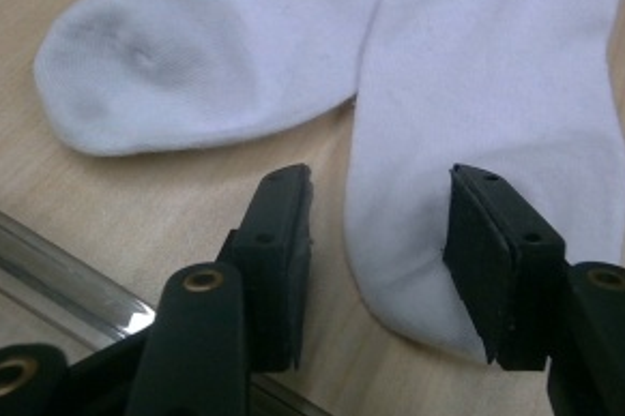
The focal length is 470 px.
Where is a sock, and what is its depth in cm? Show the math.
Pixel: (196, 56)
Edge pixels: (48, 35), (364, 35)
Size in the image = 364 - 48 = 316 px
Actual size ~ 8.1 cm
Depth = focal length * actual size / size in the image = 470 * 8.1 / 316 = 12.0 cm
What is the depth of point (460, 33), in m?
0.130
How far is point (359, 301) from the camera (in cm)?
10.8
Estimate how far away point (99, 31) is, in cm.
11.3
